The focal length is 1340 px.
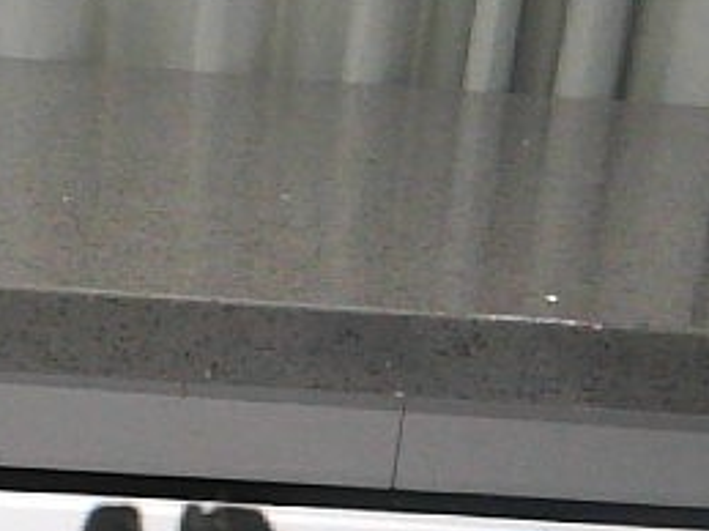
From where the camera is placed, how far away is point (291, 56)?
1219 mm

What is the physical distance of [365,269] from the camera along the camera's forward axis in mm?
640

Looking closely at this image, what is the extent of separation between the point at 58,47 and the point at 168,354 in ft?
2.134

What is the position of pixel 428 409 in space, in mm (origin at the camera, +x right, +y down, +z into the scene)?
(32, 64, 604)

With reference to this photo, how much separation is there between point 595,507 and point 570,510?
0.011 m

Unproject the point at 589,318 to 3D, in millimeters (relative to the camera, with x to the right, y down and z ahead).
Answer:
(102, 23, 603)

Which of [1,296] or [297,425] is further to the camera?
[297,425]

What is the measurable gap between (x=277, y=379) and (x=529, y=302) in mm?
120

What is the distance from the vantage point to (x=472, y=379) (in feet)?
1.952

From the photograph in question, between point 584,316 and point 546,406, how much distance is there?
0.141 ft

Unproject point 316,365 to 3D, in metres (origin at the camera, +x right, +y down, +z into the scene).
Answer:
(-0.017, 0.043, 0.584)

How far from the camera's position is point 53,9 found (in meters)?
1.144

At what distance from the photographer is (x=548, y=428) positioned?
0.614m

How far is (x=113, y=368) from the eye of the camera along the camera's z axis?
57.4 centimetres

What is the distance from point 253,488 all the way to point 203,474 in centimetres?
2.3

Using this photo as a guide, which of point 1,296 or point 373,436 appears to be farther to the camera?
point 373,436

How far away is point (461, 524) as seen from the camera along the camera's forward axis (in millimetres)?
608

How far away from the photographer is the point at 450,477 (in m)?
0.620

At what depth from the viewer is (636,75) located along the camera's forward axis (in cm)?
127.1
